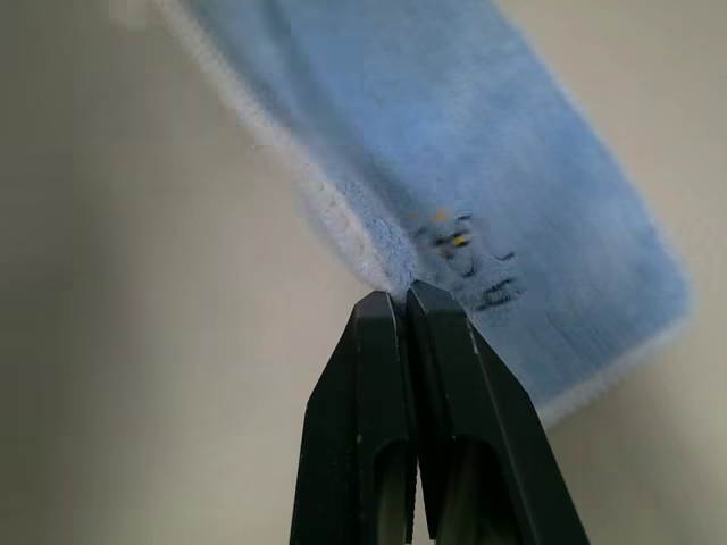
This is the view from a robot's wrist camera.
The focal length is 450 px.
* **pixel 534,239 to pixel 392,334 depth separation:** 0.114 m.
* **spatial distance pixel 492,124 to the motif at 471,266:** 0.072 m.
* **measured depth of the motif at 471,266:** 0.178 m.
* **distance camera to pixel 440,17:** 0.222 m.
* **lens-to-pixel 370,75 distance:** 0.196 m.
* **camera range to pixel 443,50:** 0.214 m.
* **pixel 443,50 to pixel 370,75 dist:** 0.044 m.
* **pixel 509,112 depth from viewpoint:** 0.210 m.
